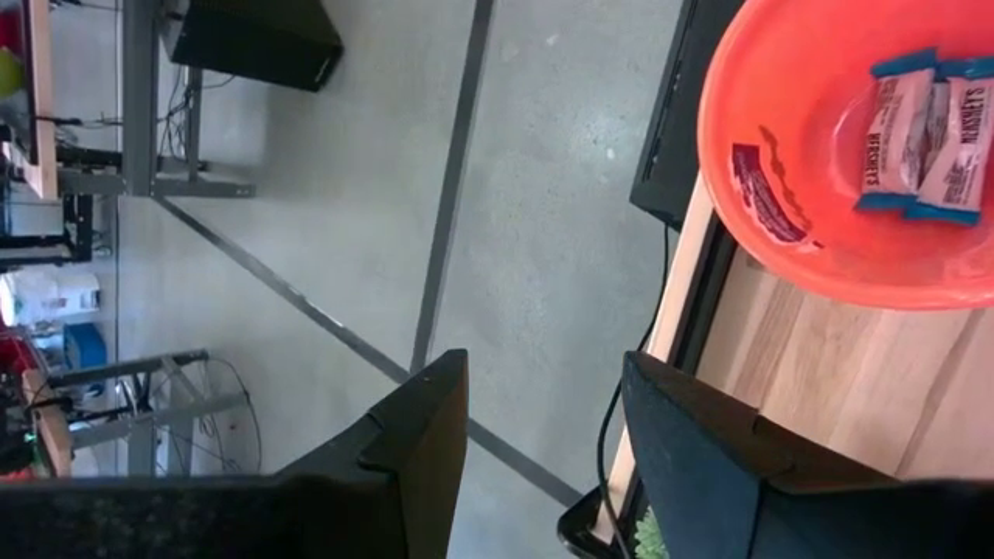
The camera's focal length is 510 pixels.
For the fingers to point right at the light blue-and-white wrapped candy bars located at (x=927, y=126), the wrist-cam view says move up.
Projected onto the approach axis, the distance from the fingertips to the round orange plastic basket located at (x=777, y=233) comes to 0.15 meters.
The off-center distance of the light blue-and-white wrapped candy bars located at (x=927, y=126) from the gripper centerline is 0.23 meters right.
Along the gripper's pointing direction, the light blue-and-white wrapped candy bars located at (x=927, y=126) lies ahead of the fingertips by 0.20 meters.
